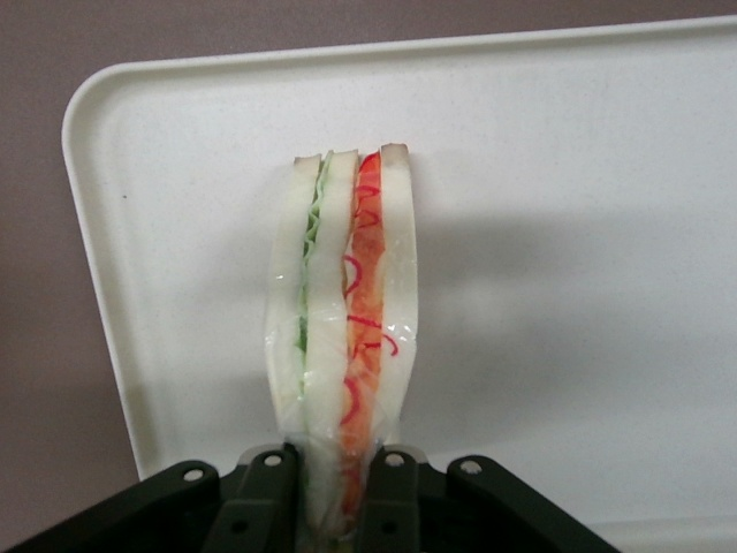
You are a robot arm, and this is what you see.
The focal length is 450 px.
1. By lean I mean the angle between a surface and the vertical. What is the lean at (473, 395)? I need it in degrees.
About 89°
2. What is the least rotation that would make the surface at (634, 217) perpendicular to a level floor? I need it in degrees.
About 90°
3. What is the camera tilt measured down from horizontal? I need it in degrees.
About 77°
